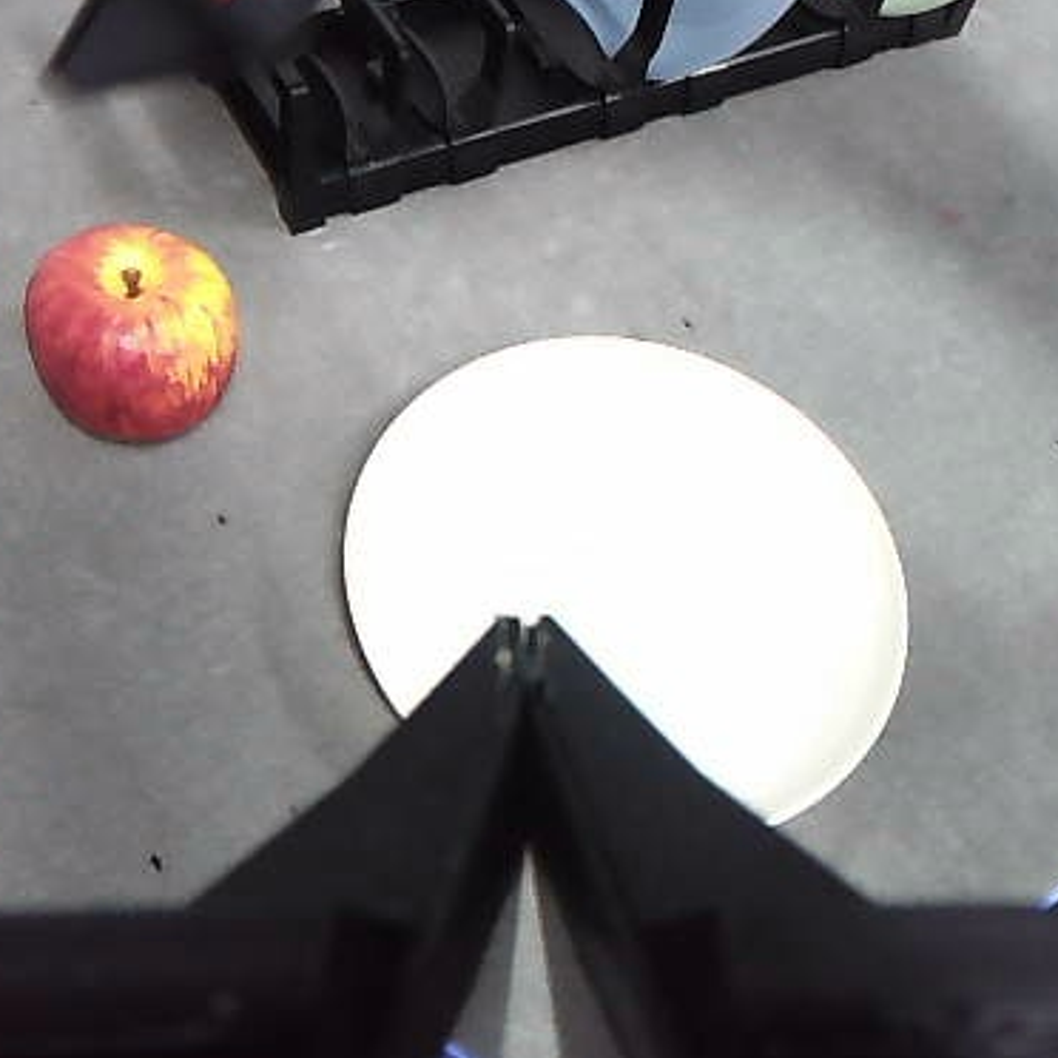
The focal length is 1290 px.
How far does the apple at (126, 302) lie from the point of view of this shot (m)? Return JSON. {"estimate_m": 0.449}
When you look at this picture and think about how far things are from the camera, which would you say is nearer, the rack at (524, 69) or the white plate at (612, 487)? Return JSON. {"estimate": "white plate"}
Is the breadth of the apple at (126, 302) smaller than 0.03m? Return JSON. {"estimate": false}
